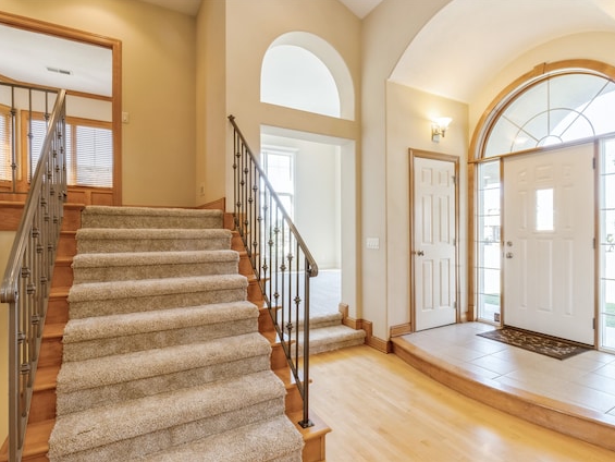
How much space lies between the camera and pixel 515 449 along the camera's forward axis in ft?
6.75

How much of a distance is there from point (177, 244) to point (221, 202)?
778 mm

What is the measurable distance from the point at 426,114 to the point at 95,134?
5749 mm

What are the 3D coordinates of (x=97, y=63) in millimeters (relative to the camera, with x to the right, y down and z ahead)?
(-3460, -2751, 5407)

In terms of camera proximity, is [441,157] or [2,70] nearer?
[441,157]

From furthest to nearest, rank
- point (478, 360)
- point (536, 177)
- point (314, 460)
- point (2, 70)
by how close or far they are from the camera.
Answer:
point (2, 70), point (536, 177), point (478, 360), point (314, 460)

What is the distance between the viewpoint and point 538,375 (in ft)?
8.86

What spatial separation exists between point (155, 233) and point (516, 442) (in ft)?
9.75

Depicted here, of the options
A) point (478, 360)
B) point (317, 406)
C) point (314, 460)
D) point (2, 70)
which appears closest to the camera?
point (314, 460)

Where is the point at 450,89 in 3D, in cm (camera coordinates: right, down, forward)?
(178, -176, 408)

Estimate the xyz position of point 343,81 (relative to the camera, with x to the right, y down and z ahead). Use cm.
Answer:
(45, -189, 413)

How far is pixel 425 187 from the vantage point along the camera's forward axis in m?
3.95

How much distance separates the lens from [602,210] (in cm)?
323

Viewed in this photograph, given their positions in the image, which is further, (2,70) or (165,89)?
(2,70)

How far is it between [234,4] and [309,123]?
4.49ft

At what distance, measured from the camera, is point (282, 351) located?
230cm

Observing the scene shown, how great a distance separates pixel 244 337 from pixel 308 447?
77cm

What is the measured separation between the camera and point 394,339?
360 centimetres

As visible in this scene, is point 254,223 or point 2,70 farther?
point 2,70

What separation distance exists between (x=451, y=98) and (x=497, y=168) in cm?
107

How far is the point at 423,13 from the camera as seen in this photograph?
3.30 meters

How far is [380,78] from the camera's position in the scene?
377 centimetres

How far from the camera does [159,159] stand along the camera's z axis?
4164 millimetres
